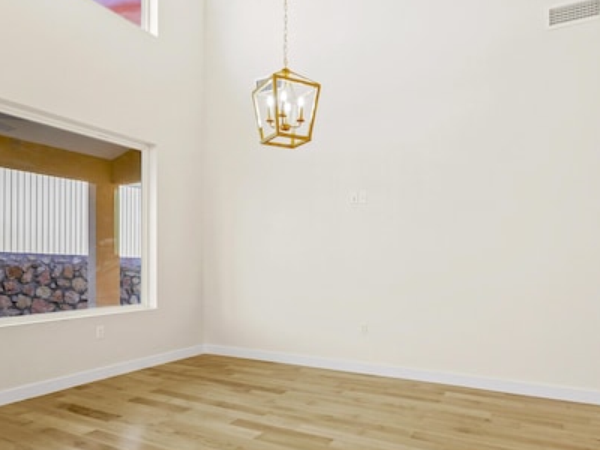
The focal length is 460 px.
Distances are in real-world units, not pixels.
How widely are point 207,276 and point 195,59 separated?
260cm

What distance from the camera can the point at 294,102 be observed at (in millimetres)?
2980

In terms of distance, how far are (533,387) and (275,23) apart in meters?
4.53

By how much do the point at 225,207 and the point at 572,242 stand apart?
3.59 m

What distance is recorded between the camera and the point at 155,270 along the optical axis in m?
4.97

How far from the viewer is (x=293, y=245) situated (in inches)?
196

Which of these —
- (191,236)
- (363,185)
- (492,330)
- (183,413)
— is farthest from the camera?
(191,236)

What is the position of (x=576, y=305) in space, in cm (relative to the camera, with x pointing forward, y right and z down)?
(360, 224, 65)

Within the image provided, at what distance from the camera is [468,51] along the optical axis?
4.19 m

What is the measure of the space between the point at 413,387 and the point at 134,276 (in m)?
3.09

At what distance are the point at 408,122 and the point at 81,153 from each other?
10.4 ft

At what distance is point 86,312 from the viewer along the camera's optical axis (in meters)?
4.33

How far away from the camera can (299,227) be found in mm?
4956

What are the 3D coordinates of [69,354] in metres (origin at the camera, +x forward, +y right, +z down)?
(4.01, -2.04, 1.16)

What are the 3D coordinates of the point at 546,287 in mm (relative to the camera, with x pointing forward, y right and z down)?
(3717, 2053, 523)

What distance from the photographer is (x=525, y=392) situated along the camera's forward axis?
3.71 metres

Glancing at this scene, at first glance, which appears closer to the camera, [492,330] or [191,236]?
[492,330]

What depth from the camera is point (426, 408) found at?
3342mm

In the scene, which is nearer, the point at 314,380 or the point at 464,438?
the point at 464,438

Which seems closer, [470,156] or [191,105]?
[470,156]

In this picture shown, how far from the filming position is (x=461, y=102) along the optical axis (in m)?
4.18

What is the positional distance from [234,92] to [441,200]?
2.77 m

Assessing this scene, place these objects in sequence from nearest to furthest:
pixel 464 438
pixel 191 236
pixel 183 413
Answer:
pixel 464 438 → pixel 183 413 → pixel 191 236
